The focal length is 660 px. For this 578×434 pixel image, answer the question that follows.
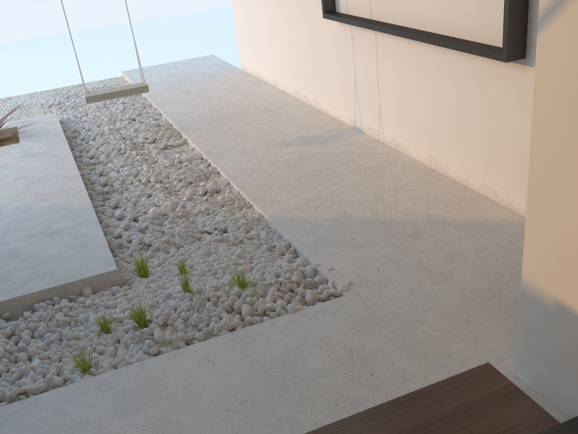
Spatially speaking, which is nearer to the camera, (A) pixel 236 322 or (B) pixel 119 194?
(A) pixel 236 322

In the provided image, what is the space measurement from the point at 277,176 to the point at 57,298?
62.9 inches

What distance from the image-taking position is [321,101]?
5.29 metres

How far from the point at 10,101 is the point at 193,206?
13.6 ft

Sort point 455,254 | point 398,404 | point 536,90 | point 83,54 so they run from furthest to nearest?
point 83,54 > point 455,254 > point 398,404 > point 536,90

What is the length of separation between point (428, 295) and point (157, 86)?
4.79 metres

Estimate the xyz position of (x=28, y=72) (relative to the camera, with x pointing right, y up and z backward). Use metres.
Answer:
(-4.60, 2.54, -12.17)

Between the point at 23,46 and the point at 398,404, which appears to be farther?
the point at 23,46

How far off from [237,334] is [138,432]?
1.93 feet

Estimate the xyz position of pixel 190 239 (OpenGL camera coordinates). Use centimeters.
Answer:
(-51, -12, -346)

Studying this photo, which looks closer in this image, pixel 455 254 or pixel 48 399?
pixel 48 399

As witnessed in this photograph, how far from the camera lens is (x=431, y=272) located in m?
2.85

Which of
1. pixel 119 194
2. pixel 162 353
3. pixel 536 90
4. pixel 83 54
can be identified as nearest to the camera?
pixel 536 90

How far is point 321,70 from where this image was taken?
5146mm

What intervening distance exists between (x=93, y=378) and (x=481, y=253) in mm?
1732

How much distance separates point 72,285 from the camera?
305 cm

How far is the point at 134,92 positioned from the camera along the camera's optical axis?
505cm

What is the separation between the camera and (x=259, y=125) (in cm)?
517

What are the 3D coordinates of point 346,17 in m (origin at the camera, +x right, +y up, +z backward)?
(0.37, 1.27, -4.34)

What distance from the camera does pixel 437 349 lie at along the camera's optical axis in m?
2.35

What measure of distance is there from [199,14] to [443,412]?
1601 cm

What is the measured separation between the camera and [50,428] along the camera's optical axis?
2.21 m

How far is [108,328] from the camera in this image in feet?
9.05
